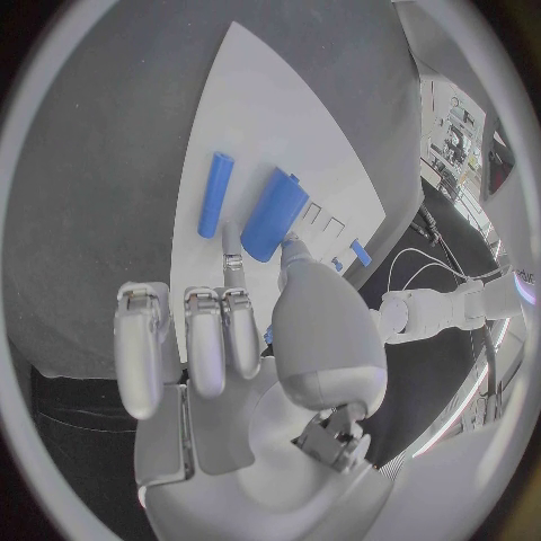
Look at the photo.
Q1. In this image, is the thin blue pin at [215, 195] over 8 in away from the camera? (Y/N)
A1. N

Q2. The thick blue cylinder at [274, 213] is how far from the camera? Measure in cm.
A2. 11.2

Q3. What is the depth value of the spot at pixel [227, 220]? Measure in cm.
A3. 12.7

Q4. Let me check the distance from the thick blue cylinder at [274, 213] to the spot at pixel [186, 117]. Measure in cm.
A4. 8.2

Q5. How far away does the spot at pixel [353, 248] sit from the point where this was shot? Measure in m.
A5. 0.261

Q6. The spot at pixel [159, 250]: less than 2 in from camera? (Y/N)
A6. N

